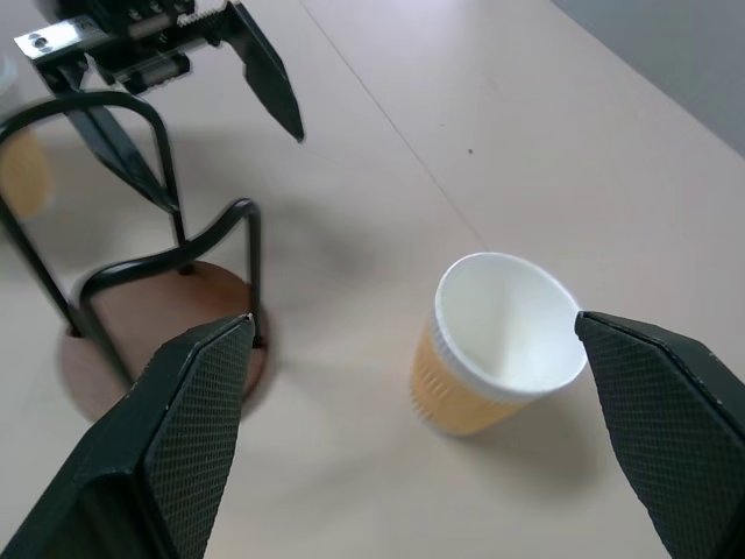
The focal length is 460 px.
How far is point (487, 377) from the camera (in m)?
0.198
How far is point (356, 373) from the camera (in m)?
0.273
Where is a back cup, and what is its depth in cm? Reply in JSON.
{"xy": [501, 342], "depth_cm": 25.8}
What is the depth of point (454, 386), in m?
0.216
